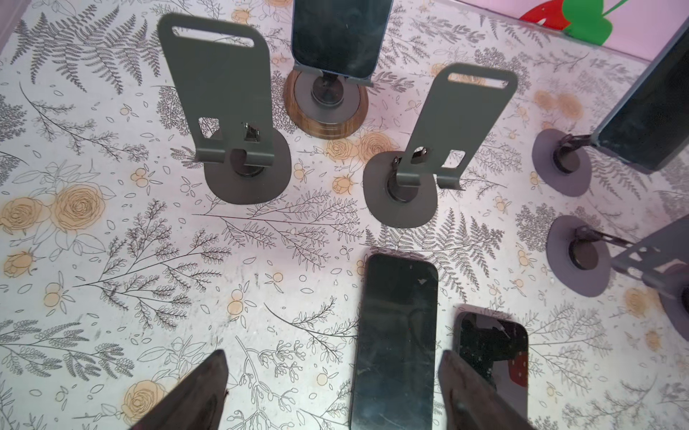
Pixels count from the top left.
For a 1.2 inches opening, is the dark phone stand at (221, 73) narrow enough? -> No.
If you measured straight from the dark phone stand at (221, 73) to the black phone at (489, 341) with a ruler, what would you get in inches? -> Straight-line distance, the dark phone stand at (221, 73) to the black phone at (489, 341): 11.7 inches.
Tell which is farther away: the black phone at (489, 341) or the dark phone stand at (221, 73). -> Measured from the camera, the farther of the black phone at (489, 341) and the dark phone stand at (221, 73) is the black phone.
